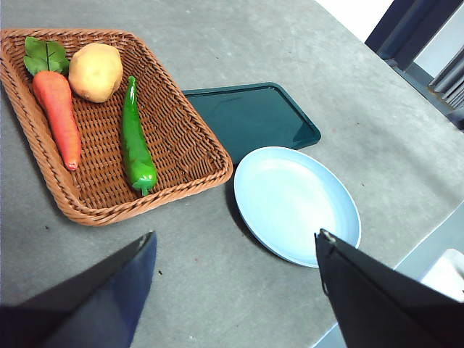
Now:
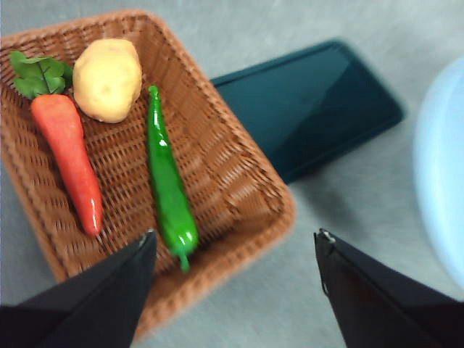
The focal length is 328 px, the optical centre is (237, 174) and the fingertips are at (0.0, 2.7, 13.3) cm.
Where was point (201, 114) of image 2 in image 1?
[166, 104]
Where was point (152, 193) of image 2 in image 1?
[121, 154]
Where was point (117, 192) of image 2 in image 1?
[93, 150]
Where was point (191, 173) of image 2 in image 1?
[153, 147]
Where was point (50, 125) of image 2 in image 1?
[48, 90]
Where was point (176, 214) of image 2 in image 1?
[142, 160]
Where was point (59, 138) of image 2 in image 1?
[54, 100]
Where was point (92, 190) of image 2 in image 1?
[74, 138]
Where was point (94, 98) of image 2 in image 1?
[86, 77]
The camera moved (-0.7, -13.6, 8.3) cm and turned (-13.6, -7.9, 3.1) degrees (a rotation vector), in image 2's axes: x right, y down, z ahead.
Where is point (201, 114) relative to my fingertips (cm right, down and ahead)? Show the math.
In image 1: (166, 104)
Lens distortion: small
With the camera's turn undone = (166, 104) rotated by (13.6, 7.9, -3.1) degrees = (203, 22)
Parallax in y = 22 - 114 = -92 px
Pixels from centre = 22 - 174 = -152 px
Depth = (focal length × move down - pixels from centre × move ahead) / parallax = (328 × (-13.6) - (-152) × 8.3) / (-92) = (-4460.8 - (-1261.6)) / (-92) = -3199.2 / (-92) = 34.8 cm
Right of the camera = (x - centre x) × depth / focal length = (201 - 237) × 34.8 / 328 = -3.8 cm
Down from the camera = (y - centre y) × depth / focal length = (114 - 174) × 34.8 / 328 = -6.4 cm
From the fingertips = (right, down, depth) - fingertips = (-3.8, -6.4, 34.8) - (0.0, 2.7, 13.3) = (-3.8, -9.1, 21.5) cm
Would the fingertips close on that exact spot? no
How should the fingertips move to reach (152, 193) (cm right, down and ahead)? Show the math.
In image 1: (121, 154)
Lens distortion: small
With the camera's turn undone = (121, 154) rotated by (13.6, 7.9, -3.1) degrees = (163, 81)
Parallax in y = 81 - 193 = -112 px
Pixels from centre = 81 - 174 = -93 px
Depth = (focal length × move down - pixels from centre × move ahead) / parallax = (328 × (-13.6) - (-93) × 8.3) / (-112) = (-4460.8 - (-771.9)) / (-112) = -3688.9 / (-112) = 32.9 cm
Right of the camera = (x - centre x) × depth / focal length = (152 - 237) × 32.9 / 328 = -8.5 cm
Down from the camera = (y - centre y) × depth / focal length = (193 - 174) × 32.9 / 328 = 1.9 cm
From the fingertips = (right, down, depth) - fingertips = (-8.5, 1.9, 32.9) - (0.0, 2.7, 13.3) = (-8.5, -0.8, 19.6) cm
Would the fingertips close on that exact spot? no
